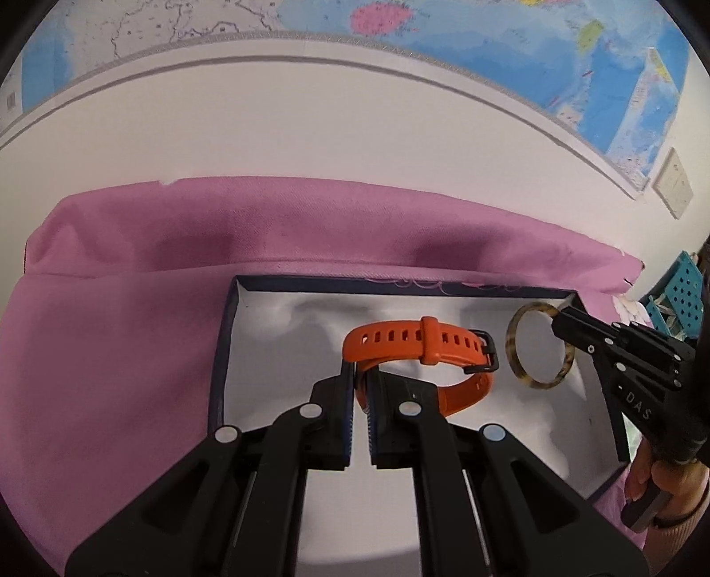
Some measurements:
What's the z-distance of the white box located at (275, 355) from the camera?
roughly 15.3 cm
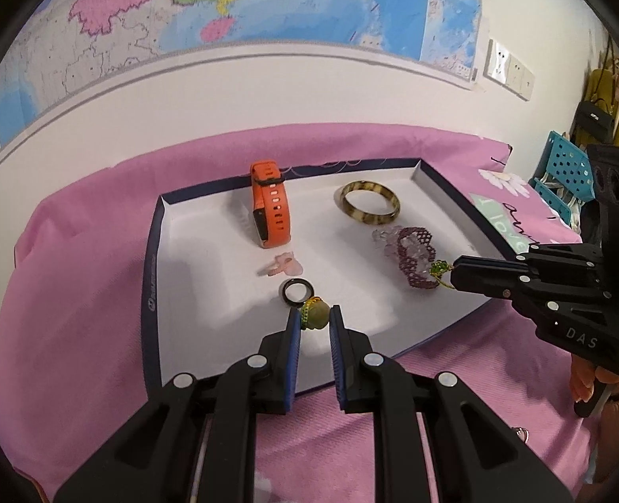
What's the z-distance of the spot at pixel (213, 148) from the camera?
roughly 24.9 cm
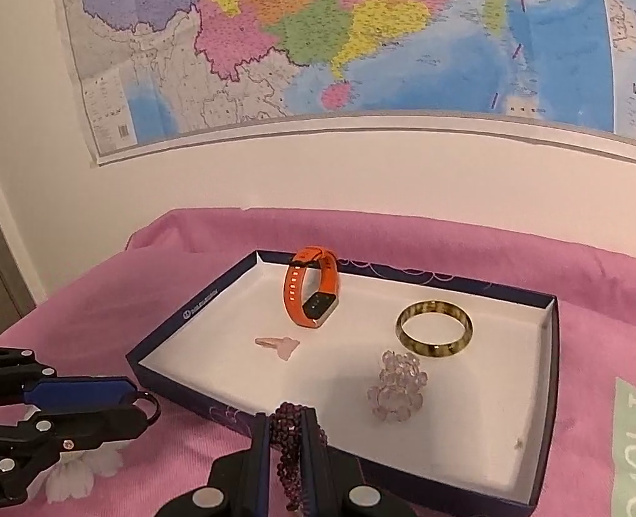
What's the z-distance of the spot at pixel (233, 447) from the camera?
roughly 22.0 cm
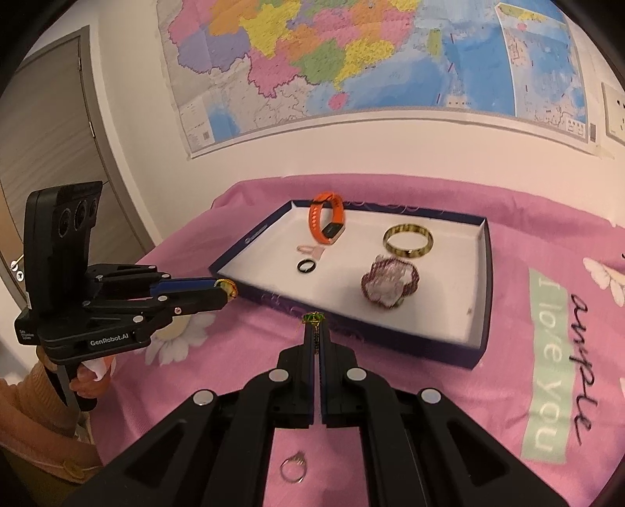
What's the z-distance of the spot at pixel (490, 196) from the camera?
roughly 26.7 cm
